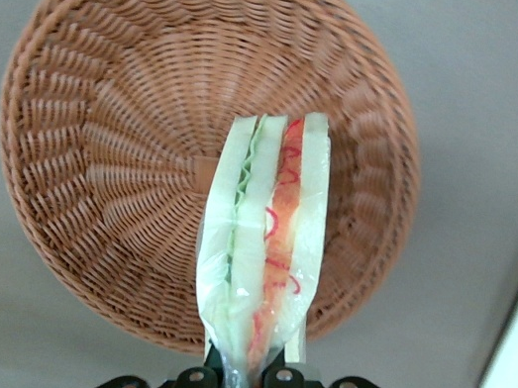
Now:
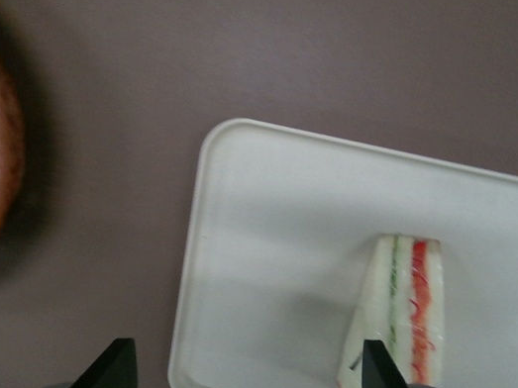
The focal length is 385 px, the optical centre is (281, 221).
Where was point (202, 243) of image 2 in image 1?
out of view
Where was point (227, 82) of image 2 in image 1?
out of view
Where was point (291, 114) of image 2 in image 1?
out of view
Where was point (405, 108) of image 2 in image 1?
out of view
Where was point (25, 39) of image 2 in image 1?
hidden
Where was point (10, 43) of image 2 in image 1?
hidden
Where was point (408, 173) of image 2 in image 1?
out of view
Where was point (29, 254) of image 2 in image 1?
hidden
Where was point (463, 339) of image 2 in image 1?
out of view
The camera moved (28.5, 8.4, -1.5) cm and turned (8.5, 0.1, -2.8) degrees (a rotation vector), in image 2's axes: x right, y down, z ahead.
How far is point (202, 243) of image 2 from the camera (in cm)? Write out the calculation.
In image 1: out of view, so can't triangulate
Depth by eye ~ 32.9 cm
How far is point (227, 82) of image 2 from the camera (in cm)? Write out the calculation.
In image 1: out of view, so can't triangulate
Depth by eye ~ 30.0 cm
